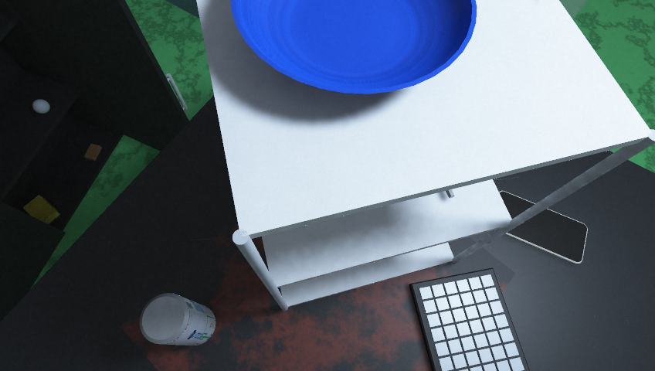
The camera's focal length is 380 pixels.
does the can at pixel (176, 321) exceed 1000mm in distance from the camera no
Which is further off, the phone at pixel (548, 230) or the surface at (53, 66)? the surface at (53, 66)
I'd like the distance from the camera to the surface at (235, 267). around 567mm
Please identify which of the surface at (69, 85) and the surface at (284, 297) is nearest the camera. the surface at (284, 297)
Note to self: check how much farther the surface at (585, 311) is from the camera than the surface at (310, 118). around 325mm
What depth does the camera see the surface at (48, 273) at? around 553mm
